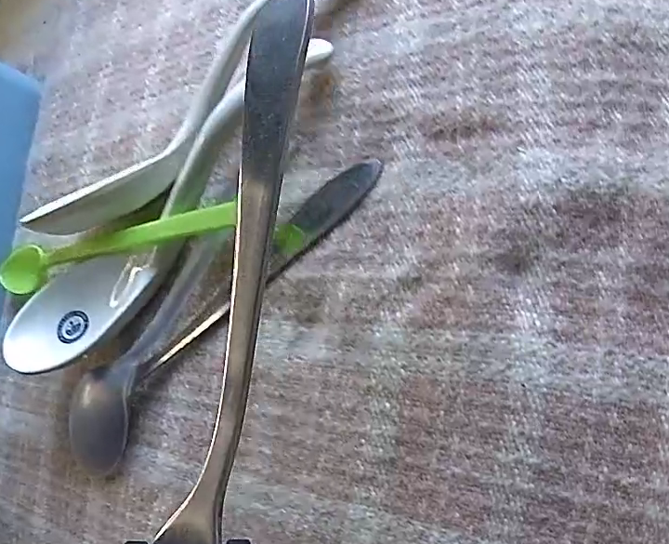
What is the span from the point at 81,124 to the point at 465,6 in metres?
0.192

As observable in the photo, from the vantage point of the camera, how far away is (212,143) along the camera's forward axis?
0.182 meters

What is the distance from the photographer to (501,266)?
14.2 cm

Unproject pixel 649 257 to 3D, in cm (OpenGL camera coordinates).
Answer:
(7.5, 0.8, -12.2)

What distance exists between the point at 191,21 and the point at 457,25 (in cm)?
12.4

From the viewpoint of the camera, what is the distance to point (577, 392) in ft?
0.405

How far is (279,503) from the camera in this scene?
6.27 inches

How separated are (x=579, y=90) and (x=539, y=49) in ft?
0.057

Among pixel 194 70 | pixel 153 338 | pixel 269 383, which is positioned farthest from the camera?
pixel 194 70

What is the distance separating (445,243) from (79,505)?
0.584 ft

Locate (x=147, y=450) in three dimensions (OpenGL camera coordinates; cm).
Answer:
(-6.7, -6.4, -19.1)

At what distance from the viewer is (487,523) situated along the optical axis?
0.126 m

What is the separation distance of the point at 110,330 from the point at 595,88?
178mm

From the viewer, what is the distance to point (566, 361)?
12.7 centimetres

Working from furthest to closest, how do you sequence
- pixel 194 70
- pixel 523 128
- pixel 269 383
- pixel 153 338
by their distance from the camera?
pixel 194 70
pixel 153 338
pixel 269 383
pixel 523 128

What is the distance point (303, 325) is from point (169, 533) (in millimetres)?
78

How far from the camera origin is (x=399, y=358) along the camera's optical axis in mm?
151

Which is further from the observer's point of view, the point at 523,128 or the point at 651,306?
the point at 523,128

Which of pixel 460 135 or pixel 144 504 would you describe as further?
pixel 144 504

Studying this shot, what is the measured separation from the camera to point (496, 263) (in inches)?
5.59

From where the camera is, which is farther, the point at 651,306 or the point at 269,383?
the point at 269,383

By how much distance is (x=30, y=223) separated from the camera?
7.94 inches

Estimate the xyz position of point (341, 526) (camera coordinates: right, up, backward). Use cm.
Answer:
(0.4, -6.9, -14.7)
